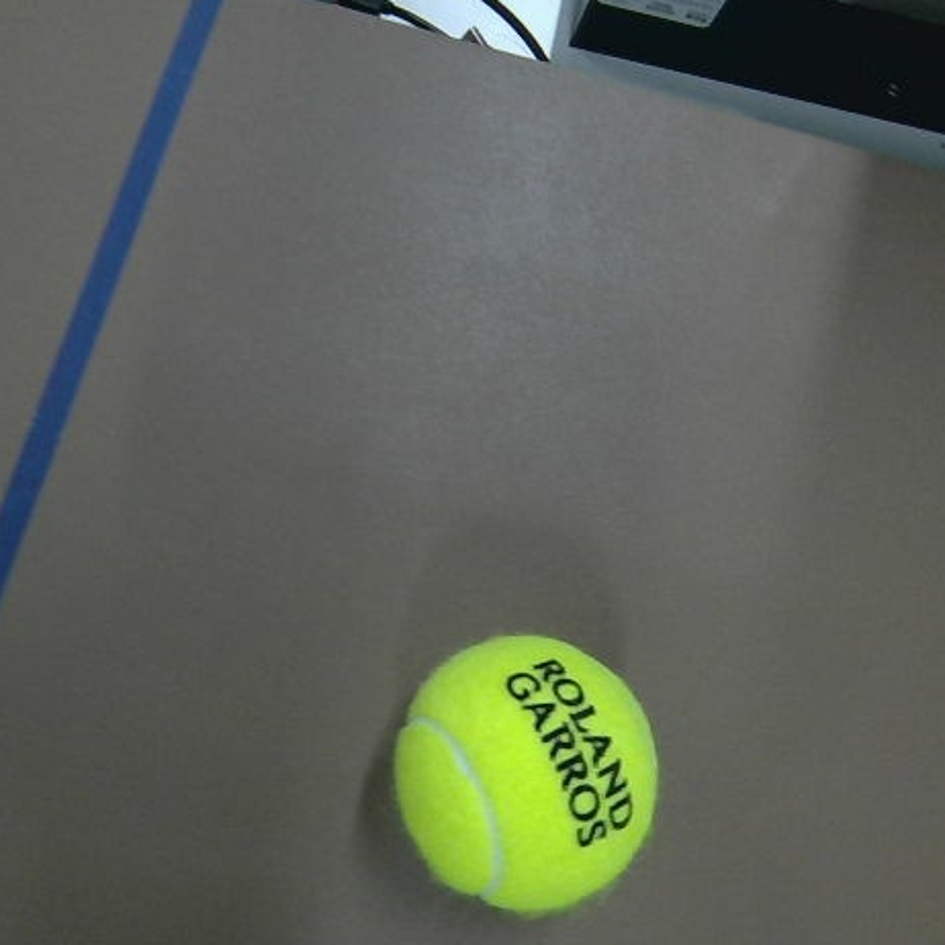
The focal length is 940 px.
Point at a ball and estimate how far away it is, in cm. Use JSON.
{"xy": [522, 751], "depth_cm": 22.5}
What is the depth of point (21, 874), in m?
0.273
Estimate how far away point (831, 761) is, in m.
0.292
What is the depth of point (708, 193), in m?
0.322
